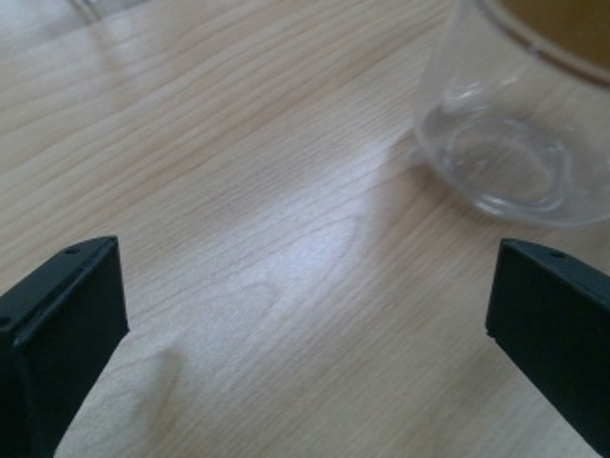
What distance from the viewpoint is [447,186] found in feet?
0.53

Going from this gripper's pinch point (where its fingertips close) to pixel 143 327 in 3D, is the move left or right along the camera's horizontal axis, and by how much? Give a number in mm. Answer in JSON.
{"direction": "left", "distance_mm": 50}

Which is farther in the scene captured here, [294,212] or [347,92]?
[347,92]

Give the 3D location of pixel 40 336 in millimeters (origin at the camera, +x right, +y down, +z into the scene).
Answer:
(-41, 17, 60)

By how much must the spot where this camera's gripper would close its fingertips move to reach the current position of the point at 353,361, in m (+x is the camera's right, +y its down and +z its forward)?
(0.014, 0.032, 0.012)

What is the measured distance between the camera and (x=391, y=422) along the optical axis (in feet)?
0.39

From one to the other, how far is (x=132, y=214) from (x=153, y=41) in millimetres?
98

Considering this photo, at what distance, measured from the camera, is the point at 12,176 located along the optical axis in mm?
146

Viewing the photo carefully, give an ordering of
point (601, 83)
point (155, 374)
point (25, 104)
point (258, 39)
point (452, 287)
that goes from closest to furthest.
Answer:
point (601, 83) < point (155, 374) < point (452, 287) < point (25, 104) < point (258, 39)

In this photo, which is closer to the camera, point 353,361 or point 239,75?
point 353,361

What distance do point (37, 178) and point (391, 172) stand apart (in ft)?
0.44

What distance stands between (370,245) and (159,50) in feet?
0.44

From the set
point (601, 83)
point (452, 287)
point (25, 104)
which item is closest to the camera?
point (601, 83)

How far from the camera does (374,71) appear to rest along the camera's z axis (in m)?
0.19

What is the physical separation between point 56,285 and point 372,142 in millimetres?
133

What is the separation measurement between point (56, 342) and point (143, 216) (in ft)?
0.28

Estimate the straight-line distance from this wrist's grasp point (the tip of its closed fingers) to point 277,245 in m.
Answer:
0.03

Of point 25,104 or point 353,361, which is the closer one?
point 353,361

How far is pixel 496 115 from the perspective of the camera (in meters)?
0.18

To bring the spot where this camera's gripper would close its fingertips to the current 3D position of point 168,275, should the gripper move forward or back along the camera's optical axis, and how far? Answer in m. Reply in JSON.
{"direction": "forward", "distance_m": 0.019}

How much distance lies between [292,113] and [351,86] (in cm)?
3.2

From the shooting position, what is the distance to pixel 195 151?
16.0cm

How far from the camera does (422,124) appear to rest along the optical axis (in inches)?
7.02

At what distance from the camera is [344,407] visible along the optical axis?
119mm

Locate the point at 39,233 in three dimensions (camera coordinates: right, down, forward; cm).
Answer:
(-9.2, 0.2, 13.6)

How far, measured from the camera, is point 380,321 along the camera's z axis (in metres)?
0.13

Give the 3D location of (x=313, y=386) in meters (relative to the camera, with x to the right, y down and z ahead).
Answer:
(0.002, 0.046, 0.121)
